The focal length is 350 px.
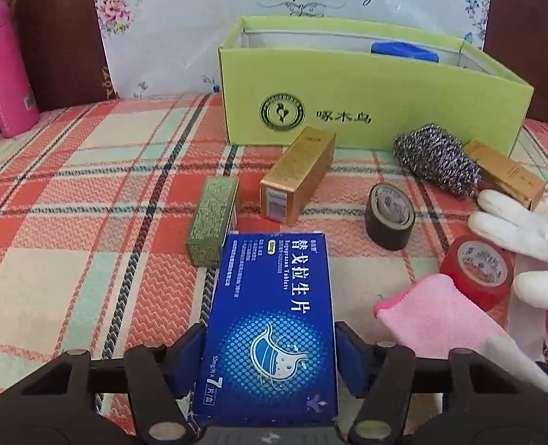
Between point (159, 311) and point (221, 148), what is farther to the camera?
point (221, 148)

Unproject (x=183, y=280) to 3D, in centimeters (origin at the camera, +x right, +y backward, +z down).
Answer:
(-5.3, -19.8, 3.4)

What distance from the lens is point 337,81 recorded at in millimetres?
254

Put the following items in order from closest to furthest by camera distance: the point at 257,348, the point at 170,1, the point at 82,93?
the point at 257,348 < the point at 170,1 < the point at 82,93

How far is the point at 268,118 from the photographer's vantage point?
0.916 feet

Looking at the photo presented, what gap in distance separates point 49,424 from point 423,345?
142mm

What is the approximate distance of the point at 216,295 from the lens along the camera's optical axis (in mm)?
152

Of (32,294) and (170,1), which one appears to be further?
(170,1)

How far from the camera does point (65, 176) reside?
272mm

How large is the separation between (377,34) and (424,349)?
1.183 feet

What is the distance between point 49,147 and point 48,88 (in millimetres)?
156

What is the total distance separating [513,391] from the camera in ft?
0.21

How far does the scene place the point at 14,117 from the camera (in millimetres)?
355

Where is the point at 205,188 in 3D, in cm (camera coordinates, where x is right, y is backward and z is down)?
(-4.5, -22.6, -2.2)

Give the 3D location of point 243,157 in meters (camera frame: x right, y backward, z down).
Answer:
(-0.025, -0.284, -0.053)

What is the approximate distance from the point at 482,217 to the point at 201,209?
19.5cm

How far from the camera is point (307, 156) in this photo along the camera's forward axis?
0.24m

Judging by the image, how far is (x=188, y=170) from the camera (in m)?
0.27

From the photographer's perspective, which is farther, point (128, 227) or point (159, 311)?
point (128, 227)

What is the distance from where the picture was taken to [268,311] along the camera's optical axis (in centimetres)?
14.2

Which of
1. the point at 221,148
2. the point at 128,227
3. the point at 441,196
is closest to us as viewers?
the point at 128,227

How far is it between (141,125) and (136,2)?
16.0 centimetres

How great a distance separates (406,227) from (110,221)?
7.91 inches
